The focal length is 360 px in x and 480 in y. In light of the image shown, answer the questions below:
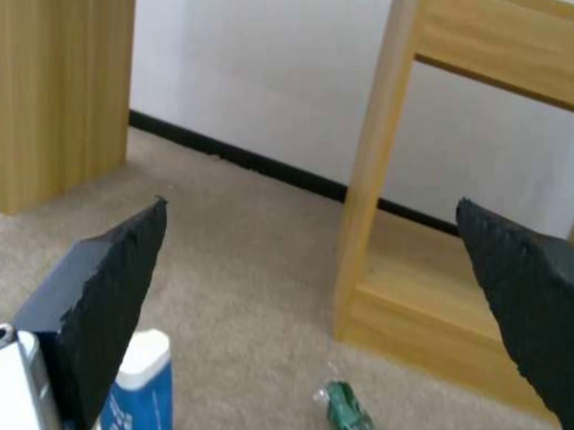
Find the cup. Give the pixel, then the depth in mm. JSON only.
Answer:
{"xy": [136, 398], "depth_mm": 355}

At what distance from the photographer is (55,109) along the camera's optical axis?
0.819 m

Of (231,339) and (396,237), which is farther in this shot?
(396,237)

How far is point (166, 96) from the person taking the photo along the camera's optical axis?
1276 mm

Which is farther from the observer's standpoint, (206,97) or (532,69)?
(206,97)

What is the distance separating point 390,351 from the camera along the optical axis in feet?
2.190

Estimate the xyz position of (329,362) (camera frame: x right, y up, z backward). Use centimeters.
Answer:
(7.5, -19.3, -62.3)

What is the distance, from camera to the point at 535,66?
512mm

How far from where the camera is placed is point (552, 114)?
3.591 ft

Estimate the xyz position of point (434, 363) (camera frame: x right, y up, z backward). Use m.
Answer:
(0.274, -0.207, -0.659)

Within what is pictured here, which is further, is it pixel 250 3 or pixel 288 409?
pixel 250 3

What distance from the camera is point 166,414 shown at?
15.31 inches

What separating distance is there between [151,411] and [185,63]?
1.047m

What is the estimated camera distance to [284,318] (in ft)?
2.253

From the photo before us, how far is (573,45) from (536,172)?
0.764 meters

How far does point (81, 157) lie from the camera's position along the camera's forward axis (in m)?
0.931

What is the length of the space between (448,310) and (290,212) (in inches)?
20.54

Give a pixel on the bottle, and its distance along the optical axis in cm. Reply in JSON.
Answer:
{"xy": [347, 414], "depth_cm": 46.9}

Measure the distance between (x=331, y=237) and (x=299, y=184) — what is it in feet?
0.903
